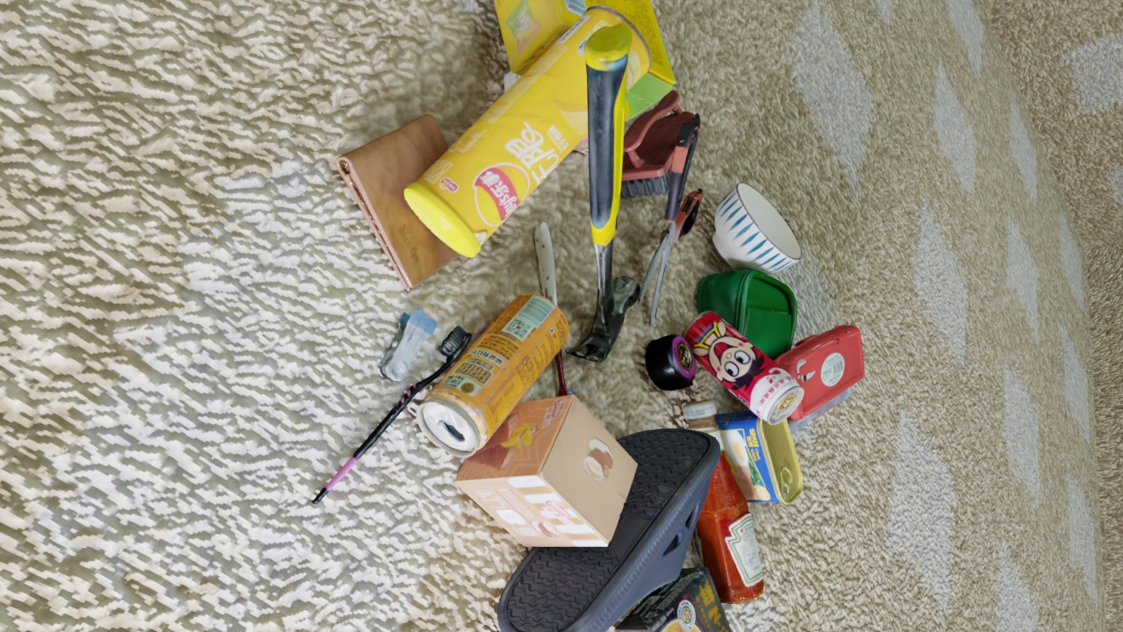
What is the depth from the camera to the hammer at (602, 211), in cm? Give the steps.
Edge pixels: (620, 25), (600, 360)
Physical size parallel to the image plane ≈ 27.5 cm
Apparent size = √((620 − 600)² + (360 − 25)²) = 336 px
Focal length ≈ 810 px
Depth = focal length × physical size / apparent size = 810 × 27.5 / 336 = 66.3 cm
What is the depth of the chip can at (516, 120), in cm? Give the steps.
Edge pixels: (635, 27), (430, 231)
Physical size parallel to the image plane ≈ 22.3 cm
Apparent size = √((635 − 430)² + (231 − 27)²) = 289 px
Depth = focal length × physical size / apparent size = 810 × 22.3 / 289 = 62.5 cm
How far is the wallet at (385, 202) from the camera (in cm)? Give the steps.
Edge pixels: (381, 136), (451, 261)
Physical size parallel to the image plane ≈ 11.3 cm
Apparent size = √((451 − 381)² + (261 − 136)²) = 143 px
Depth = focal length × physical size / apparent size = 810 × 11.3 / 143 = 64.0 cm
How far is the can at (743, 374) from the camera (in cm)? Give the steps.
Edge pixels: (689, 326), (794, 411)
Physical size parallel to the image plane ≈ 14.2 cm
Apparent size = √((794 − 689)² + (411 − 326)²) = 135 px
Depth = focal length × physical size / apparent size = 810 × 14.2 / 135 = 85.2 cm
